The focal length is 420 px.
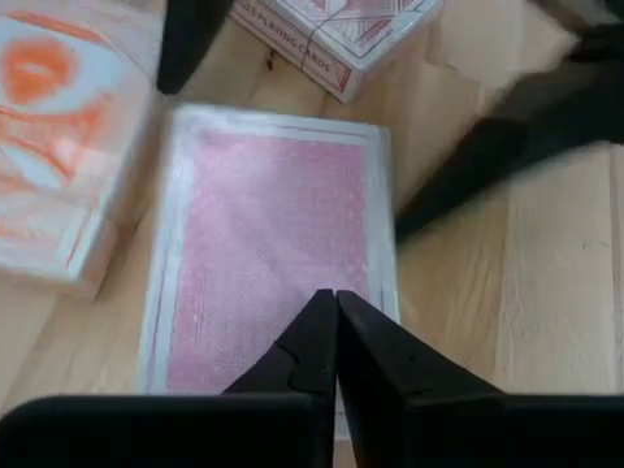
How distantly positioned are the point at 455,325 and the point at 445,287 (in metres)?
0.012

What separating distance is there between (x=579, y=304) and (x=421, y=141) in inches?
3.10

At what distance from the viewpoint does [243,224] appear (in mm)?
110

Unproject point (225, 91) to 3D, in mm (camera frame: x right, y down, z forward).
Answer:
(-30, -49, 145)

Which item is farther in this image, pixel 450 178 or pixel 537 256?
pixel 537 256

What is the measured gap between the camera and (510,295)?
14.1 cm

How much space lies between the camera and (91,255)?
0.332 ft

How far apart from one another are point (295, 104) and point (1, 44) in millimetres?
88

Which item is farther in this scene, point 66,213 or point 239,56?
point 239,56

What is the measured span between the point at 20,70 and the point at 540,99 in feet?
0.447

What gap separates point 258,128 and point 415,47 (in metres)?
0.089

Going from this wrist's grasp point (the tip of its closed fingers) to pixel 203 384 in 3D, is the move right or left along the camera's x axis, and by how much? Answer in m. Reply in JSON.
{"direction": "left", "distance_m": 0.032}

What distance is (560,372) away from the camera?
135 millimetres

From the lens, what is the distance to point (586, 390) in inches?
5.31

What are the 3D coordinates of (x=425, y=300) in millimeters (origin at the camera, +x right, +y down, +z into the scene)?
(36, 21, 134)

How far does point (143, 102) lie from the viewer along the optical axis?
116mm

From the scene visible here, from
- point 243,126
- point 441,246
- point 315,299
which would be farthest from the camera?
point 441,246

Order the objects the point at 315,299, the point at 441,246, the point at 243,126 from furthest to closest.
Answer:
the point at 441,246 → the point at 243,126 → the point at 315,299

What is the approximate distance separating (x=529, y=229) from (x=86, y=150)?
0.476 feet

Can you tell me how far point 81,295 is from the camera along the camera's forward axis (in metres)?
0.106

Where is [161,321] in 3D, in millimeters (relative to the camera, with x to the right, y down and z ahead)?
(-36, 21, 98)

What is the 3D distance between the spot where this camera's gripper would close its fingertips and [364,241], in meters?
0.020

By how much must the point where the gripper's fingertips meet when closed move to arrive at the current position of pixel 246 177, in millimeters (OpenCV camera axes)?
(-25, -36, 6)

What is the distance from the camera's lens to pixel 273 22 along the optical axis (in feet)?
0.482

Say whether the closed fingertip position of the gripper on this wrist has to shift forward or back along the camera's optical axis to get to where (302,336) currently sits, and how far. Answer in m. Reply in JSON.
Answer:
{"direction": "back", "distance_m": 0.031}

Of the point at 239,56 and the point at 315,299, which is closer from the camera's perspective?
the point at 315,299

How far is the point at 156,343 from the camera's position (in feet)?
0.316
